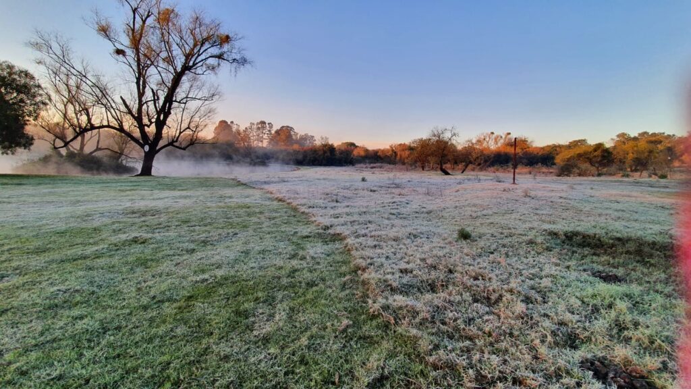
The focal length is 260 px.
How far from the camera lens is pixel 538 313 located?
1800mm

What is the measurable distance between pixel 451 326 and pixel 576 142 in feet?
164

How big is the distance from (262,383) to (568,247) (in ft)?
11.9

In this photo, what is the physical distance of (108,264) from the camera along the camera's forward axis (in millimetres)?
2674

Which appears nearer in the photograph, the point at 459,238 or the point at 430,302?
the point at 430,302

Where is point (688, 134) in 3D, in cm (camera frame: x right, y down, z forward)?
(188, -33, 141)

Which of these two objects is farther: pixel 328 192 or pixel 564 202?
pixel 328 192

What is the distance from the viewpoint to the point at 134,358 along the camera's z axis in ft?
4.69

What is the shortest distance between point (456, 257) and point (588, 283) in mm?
1064

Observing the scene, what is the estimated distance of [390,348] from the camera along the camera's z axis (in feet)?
5.07

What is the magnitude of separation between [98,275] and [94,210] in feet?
12.9

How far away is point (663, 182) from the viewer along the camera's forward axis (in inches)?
497

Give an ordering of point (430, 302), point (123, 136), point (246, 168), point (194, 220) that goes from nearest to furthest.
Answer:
point (430, 302)
point (194, 220)
point (123, 136)
point (246, 168)

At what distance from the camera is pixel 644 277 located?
2.34 metres

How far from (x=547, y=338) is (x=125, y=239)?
4596mm

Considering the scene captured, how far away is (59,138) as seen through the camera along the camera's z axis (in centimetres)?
1432

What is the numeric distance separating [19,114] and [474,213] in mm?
20515

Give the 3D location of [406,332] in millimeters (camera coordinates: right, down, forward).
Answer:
(396, 896, 1664)

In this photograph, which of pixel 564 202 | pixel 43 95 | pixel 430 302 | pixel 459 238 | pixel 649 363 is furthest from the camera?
pixel 43 95

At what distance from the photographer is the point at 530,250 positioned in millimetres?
3025

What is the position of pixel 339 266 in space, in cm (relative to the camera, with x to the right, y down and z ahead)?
(-6, 78, 277)

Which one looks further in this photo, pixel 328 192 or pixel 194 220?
pixel 328 192

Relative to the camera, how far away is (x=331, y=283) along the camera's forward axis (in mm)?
2375
